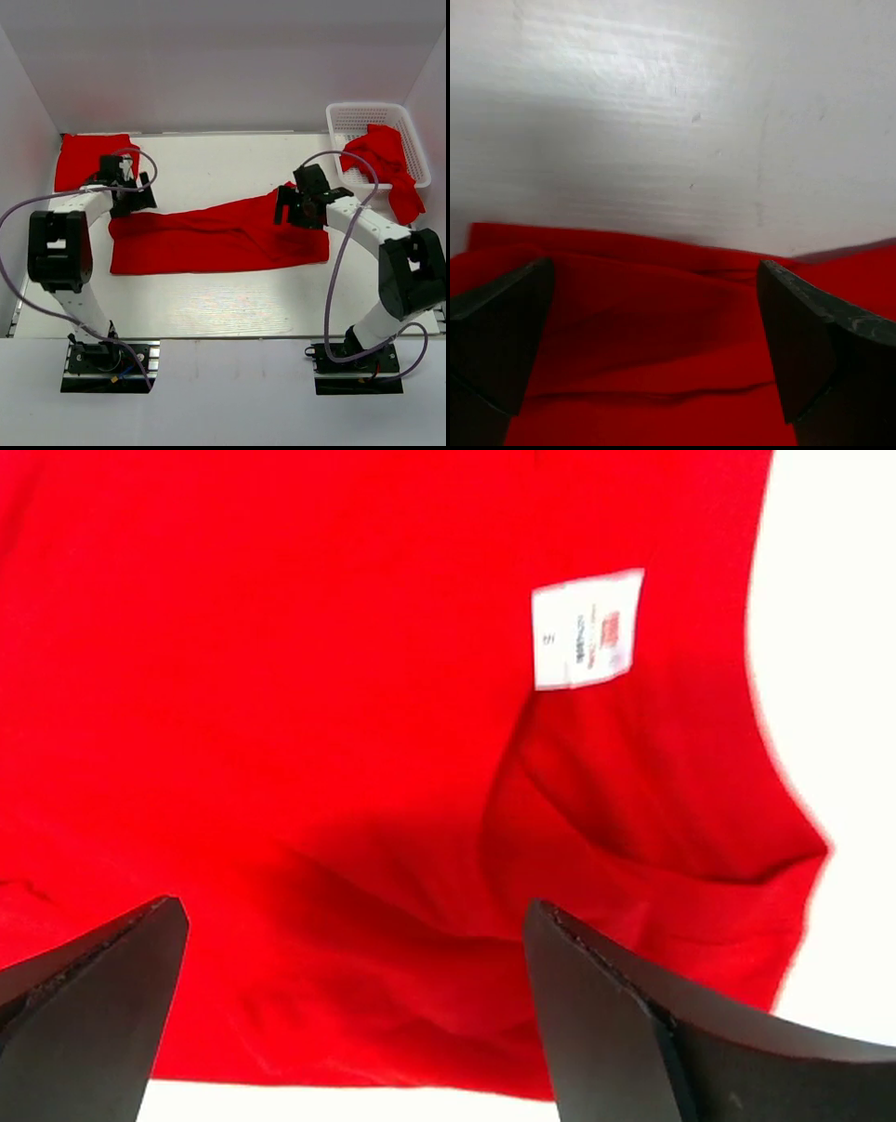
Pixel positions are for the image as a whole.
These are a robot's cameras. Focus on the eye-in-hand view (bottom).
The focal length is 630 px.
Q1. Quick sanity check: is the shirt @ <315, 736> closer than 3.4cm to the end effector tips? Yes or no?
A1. No

